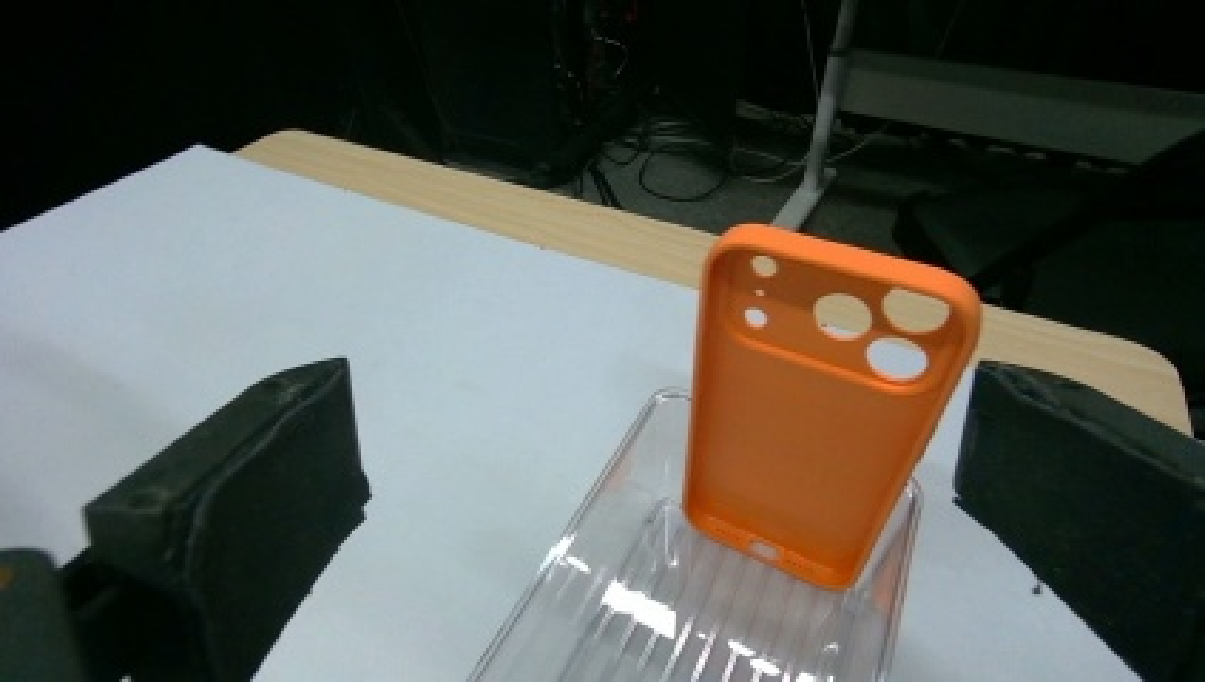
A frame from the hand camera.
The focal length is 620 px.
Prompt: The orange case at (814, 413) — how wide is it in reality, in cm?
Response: 7.6 cm.

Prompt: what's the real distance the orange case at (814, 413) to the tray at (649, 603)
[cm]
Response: 10.9 cm.

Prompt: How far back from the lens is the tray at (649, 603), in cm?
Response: 25.5 cm.

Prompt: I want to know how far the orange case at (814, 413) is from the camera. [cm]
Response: 20.8 cm.

